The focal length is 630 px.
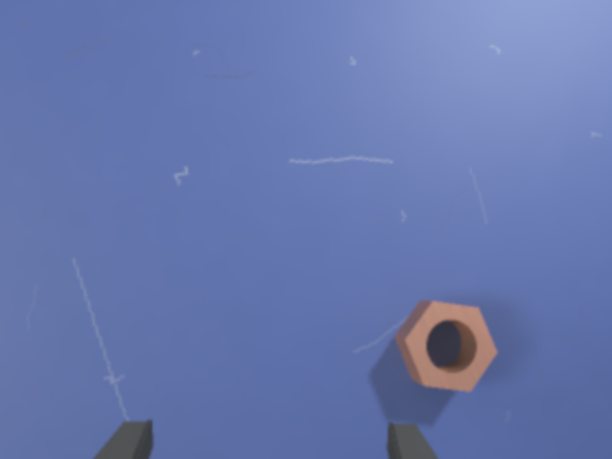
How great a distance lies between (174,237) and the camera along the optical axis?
25.7 centimetres

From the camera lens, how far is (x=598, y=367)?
27.2cm

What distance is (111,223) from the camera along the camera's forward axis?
0.834 ft

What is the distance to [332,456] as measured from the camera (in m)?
0.26

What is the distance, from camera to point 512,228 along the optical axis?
0.27m

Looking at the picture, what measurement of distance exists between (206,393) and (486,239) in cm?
13.2

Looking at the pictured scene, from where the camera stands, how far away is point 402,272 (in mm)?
266

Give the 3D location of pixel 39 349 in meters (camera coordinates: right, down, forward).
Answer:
(-0.103, 0.046, 0.247)

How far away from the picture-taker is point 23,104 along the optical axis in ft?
0.83

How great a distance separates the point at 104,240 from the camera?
253mm

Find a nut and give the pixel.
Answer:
[467,356]

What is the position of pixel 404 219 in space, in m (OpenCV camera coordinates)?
(0.041, -0.004, 0.268)
